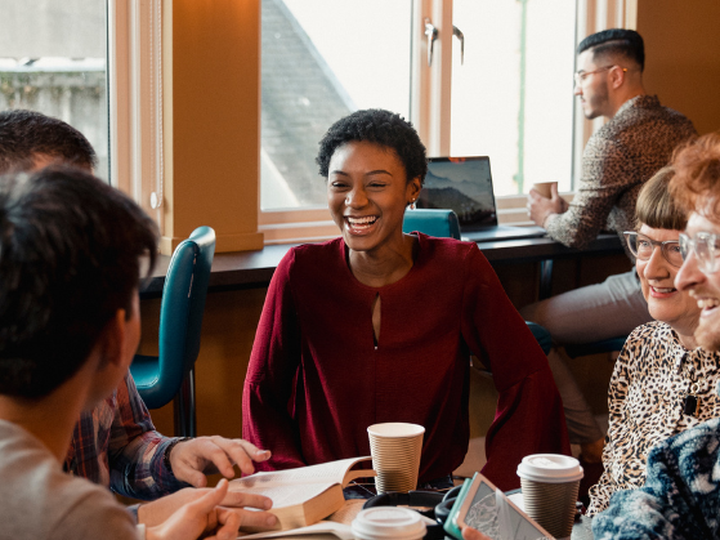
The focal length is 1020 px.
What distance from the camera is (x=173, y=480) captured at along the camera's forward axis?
158 centimetres

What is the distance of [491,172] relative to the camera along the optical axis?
3935mm

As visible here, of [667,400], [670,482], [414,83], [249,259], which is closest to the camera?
[670,482]

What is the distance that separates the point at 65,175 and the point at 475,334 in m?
1.38

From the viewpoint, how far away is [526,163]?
4.36m

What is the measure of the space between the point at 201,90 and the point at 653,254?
6.06 feet

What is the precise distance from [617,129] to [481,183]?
1.73 feet

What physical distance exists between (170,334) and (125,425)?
865 mm

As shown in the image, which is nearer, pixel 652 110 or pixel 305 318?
pixel 305 318

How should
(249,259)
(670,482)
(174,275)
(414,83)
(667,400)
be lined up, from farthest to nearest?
1. (414,83)
2. (249,259)
3. (174,275)
4. (667,400)
5. (670,482)

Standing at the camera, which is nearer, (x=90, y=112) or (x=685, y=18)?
(x=90, y=112)

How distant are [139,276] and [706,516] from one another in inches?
29.4

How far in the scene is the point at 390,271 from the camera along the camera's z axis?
2.19 meters

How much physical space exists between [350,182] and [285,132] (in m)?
1.49

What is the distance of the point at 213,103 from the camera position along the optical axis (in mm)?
3272

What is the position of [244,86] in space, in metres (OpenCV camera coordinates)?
(-0.38, -0.60, 3.33)

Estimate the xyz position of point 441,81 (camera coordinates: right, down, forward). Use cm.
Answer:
(32, -73, 398)

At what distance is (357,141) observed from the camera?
2271 mm

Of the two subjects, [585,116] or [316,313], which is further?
[585,116]

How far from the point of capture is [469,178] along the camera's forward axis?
3760 mm

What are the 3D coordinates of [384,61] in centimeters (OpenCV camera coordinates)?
(9, -80, 390)

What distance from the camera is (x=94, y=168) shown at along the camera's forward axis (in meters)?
1.60

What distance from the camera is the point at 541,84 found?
14.3 ft
